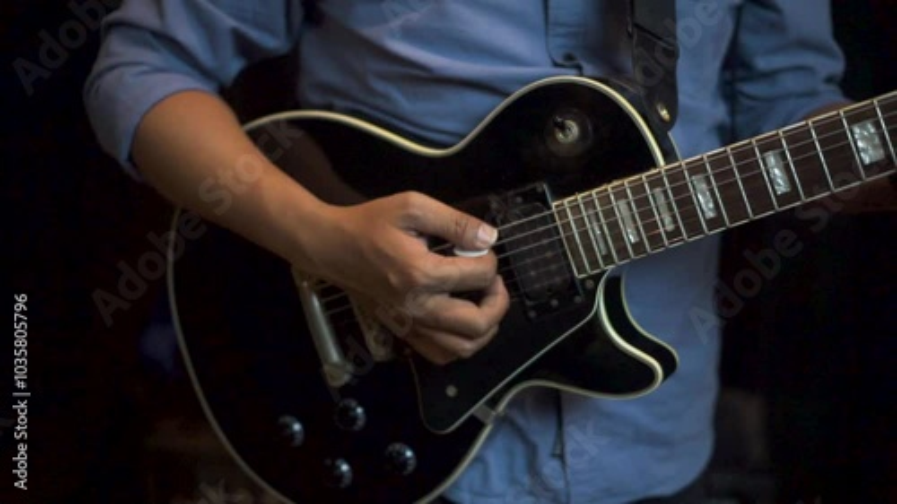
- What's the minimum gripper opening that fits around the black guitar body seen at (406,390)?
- 28 centimeters
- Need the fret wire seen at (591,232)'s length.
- 6 centimeters
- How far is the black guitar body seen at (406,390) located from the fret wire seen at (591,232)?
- 19 centimeters
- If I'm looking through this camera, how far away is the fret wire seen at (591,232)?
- 120 centimeters
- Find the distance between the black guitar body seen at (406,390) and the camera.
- 126 centimeters
